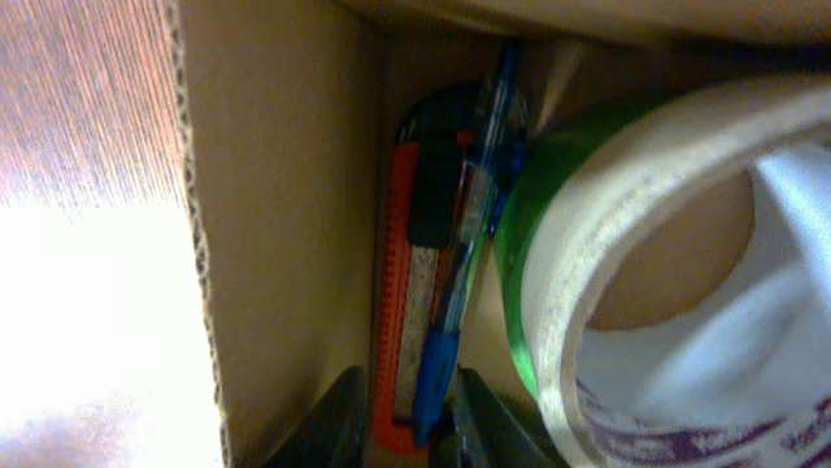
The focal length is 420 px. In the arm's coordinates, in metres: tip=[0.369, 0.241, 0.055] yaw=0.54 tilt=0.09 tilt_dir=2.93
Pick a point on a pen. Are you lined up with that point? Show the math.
Pen: at (477, 186)
Where the gripper would land: (422, 277)
Error right in the picture ≈ 0.016 m
Error up in the picture ≈ 0.033 m
Picture right, in the arm's axes = (cos(yaw), sin(yaw)) = (cos(0.54), sin(0.54)) = (0.858, 0.514)
Picture up, in the arm's axes = (-sin(yaw), cos(yaw)) = (-0.514, 0.858)
Move = error right × picture right + error up × picture up = 0.016 × (0.858, 0.514) + 0.033 × (-0.514, 0.858) = (-0.003, 0.037) m
Goal = tip + move = (0.369, 0.241) + (-0.003, 0.037) = (0.366, 0.278) m
Distance to move = √((-0.003)² + 0.037²) = 0.037 m
Lined up (within 0.02 m)? 0.037 ≥ 0.02, so no
